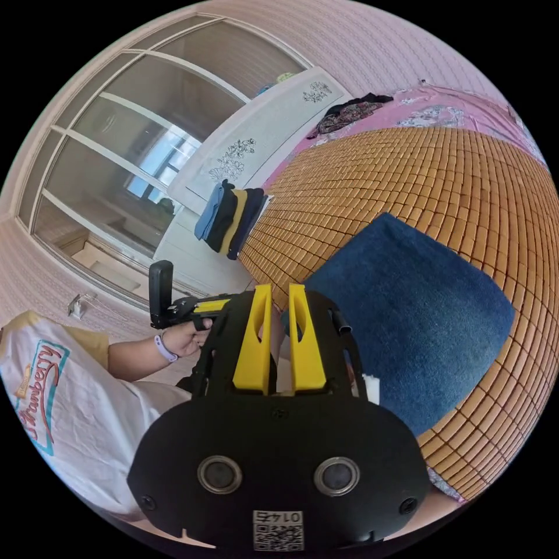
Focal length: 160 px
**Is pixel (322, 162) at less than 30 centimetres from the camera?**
No.

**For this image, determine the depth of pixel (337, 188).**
47.4 centimetres.

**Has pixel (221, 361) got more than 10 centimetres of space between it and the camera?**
No.

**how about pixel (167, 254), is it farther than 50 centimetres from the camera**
Yes.

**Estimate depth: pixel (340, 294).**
27.3 centimetres.

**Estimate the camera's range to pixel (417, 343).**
16.1 centimetres.

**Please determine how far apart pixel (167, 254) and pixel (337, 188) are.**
140.1 centimetres.

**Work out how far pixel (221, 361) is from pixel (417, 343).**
23.2 centimetres.

